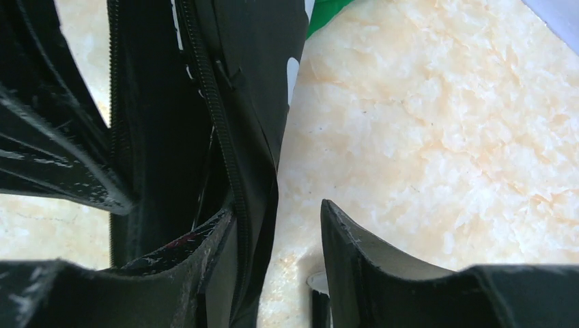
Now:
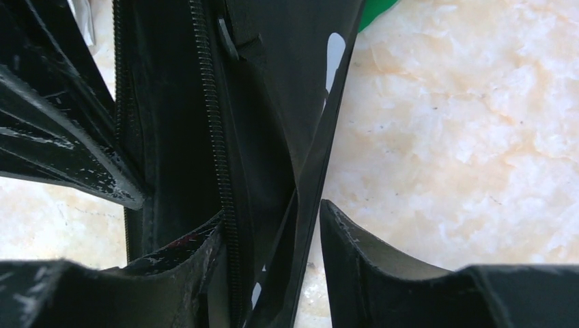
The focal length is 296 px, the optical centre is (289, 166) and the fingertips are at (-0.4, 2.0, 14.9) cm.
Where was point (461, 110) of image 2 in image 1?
[386, 113]
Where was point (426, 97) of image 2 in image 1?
[356, 102]
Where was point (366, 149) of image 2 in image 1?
[308, 148]
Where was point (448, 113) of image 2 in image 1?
[375, 116]
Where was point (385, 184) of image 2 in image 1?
[325, 179]
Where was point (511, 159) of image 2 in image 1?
[425, 154]
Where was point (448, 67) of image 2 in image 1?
[373, 78]
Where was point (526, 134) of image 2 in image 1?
[436, 134]
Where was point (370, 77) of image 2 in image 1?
[309, 85]
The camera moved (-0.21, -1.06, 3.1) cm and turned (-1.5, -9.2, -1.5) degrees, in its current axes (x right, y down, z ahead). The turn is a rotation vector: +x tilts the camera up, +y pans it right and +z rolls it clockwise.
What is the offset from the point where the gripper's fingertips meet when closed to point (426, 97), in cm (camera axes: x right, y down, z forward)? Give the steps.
Same point in image 1: (356, 102)
Lens distortion: small, but the parallax is too slight for a reliable depth
Estimated depth ≈ 28.4 cm
Right of the camera = (x - centre x) * depth / focal length = (426 - 289) * 28.4 / 296 = 13.1 cm
Down from the camera = (y - centre y) * depth / focal length = (97 - 166) * 28.4 / 296 = -6.6 cm
From the fingertips = (right, down, depth) - fingertips = (13.1, -6.6, 28.4) - (-0.4, 2.0, 14.9) = (13.5, -8.6, 13.5) cm
Would closing now pinch that exact spot? no
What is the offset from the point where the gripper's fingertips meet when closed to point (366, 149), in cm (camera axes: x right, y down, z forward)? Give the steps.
Same point in image 1: (308, 148)
Lens distortion: small
Without the rotation = (308, 148) rotated by (1.5, 9.2, 1.5) degrees = (357, 141)
Parallax in x = 357 - 366 = -9 px, too small to triangulate
Estimated depth ≈ 28.7 cm
Right of the camera = (x - centre x) * depth / focal length = (366 - 289) * 28.7 / 296 = 7.5 cm
Down from the camera = (y - centre y) * depth / focal length = (149 - 166) * 28.7 / 296 = -1.6 cm
From the fingertips = (right, down, depth) - fingertips = (7.5, -1.6, 28.7) - (-0.4, 2.0, 14.9) = (7.9, -3.6, 13.8) cm
Would closing now pinch that exact spot? no
